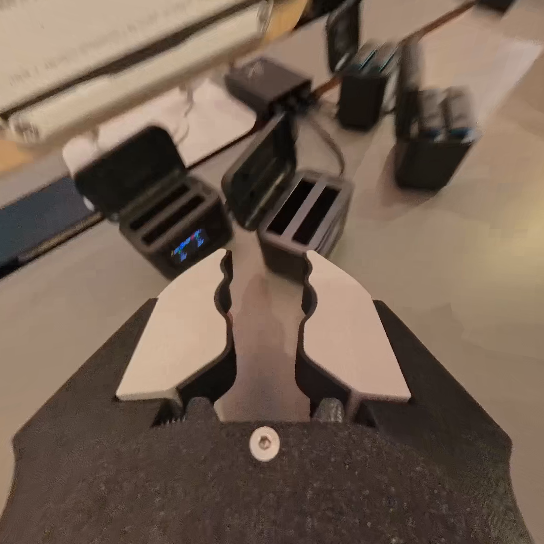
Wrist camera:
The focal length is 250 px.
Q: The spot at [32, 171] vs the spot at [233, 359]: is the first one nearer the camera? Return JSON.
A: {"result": false}
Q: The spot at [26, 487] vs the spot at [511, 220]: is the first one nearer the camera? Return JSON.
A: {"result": true}
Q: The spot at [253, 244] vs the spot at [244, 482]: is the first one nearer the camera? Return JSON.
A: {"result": false}
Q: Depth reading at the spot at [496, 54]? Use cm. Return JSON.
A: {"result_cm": 32.7}
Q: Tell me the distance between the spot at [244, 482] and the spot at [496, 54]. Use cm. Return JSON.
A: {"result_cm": 52.0}
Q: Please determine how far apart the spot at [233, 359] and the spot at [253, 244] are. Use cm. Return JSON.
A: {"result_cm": 16.4}
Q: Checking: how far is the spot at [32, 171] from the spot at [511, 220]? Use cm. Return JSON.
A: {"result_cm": 53.0}
